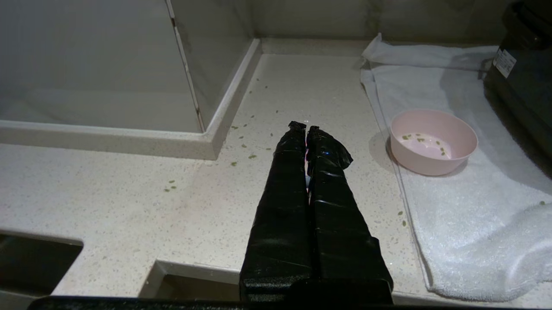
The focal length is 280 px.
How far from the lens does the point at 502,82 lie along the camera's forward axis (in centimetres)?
47.7

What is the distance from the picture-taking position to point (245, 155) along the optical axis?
18.37 inches

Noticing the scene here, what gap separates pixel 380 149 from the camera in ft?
1.537

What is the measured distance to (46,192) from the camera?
42.5cm

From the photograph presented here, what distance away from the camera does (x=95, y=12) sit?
330mm

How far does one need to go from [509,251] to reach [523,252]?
0.014 meters

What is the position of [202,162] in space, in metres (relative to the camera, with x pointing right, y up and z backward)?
(-0.123, -0.006, -0.456)

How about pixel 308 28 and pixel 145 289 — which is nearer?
pixel 145 289

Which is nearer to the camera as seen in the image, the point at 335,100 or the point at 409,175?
the point at 409,175

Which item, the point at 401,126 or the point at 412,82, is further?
the point at 412,82

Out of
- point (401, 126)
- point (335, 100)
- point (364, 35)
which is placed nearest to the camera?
point (401, 126)

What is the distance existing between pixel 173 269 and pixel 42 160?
1.095ft

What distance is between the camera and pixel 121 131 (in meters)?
0.457

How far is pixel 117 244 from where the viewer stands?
13.97 inches

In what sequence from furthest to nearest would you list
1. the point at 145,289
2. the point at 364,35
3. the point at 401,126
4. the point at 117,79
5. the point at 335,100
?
the point at 364,35, the point at 335,100, the point at 401,126, the point at 117,79, the point at 145,289

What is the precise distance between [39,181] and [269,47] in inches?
22.79

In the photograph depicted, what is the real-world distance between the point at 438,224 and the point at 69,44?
0.536 m

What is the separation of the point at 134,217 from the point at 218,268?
0.483ft

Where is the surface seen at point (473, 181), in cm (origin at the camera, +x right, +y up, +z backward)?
(28.2, -3.3, -40.4)

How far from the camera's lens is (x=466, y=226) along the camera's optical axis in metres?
0.352

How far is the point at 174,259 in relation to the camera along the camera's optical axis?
0.338m

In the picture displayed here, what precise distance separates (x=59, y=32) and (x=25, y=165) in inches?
10.08

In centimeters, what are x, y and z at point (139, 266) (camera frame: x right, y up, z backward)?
(-16.6, -13.0, -33.3)
